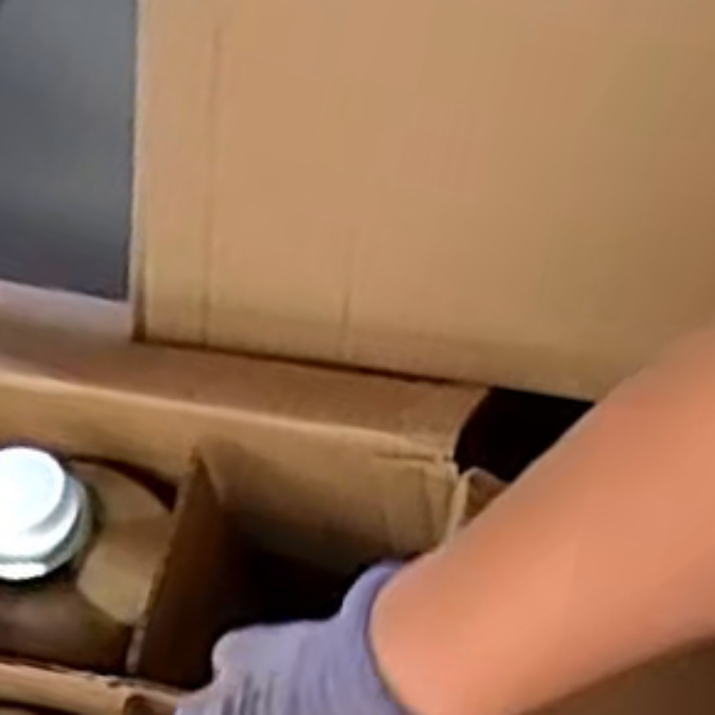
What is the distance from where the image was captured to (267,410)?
2.330 feet

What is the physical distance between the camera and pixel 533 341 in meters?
0.784

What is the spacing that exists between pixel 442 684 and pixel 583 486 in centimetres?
7.6

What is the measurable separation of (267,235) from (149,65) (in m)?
0.087

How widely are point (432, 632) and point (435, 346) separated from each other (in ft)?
1.085

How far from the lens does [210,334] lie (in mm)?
823

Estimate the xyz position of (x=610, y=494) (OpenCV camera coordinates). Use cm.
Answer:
(6.9, 3.7, 45.3)

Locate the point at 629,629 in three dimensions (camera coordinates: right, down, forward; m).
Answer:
(0.076, 0.076, 0.456)

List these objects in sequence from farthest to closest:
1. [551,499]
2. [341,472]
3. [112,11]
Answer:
[112,11]
[341,472]
[551,499]

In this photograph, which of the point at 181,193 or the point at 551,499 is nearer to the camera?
the point at 551,499

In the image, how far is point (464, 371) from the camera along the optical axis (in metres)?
0.815

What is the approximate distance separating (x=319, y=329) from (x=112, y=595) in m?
0.170

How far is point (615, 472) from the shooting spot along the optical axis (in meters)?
0.451

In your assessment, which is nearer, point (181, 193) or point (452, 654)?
point (452, 654)

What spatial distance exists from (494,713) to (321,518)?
311mm

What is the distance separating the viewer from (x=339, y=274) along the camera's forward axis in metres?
0.764

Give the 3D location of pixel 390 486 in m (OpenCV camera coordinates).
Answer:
(0.014, 0.055, 0.713)

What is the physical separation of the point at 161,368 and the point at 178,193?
3.10 inches

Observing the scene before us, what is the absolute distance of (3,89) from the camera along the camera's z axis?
106.6 cm

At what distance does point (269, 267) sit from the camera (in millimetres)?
774

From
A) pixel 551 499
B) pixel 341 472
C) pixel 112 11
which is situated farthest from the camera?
pixel 112 11

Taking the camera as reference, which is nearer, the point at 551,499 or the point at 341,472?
the point at 551,499

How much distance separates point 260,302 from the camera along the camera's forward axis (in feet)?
2.625
